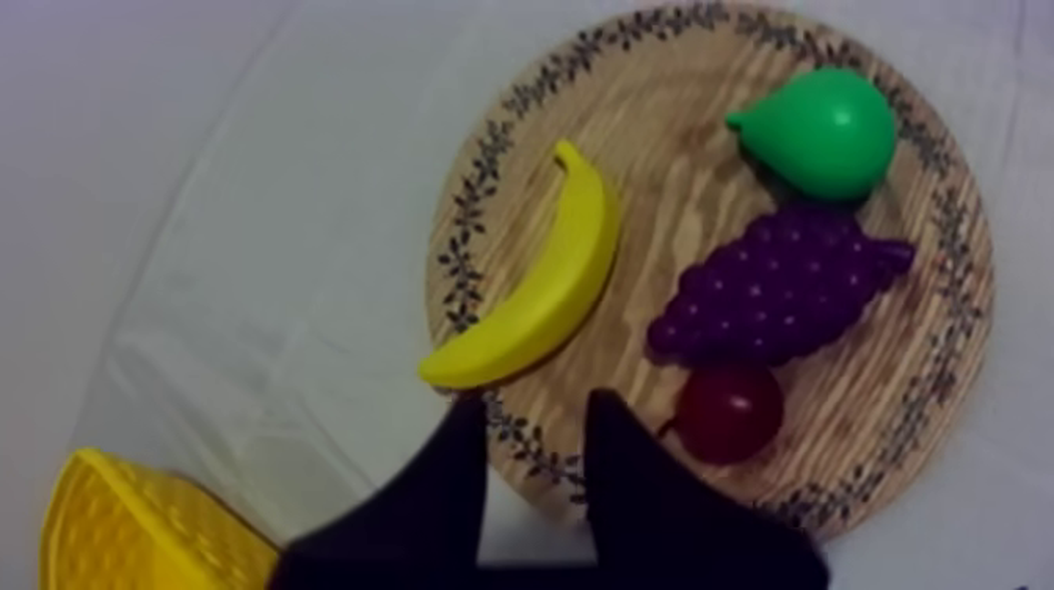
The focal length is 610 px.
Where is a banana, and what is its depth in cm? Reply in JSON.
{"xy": [532, 291], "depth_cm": 31.6}
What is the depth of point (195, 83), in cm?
45.8
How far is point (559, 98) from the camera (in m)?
0.375
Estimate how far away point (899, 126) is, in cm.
29.5
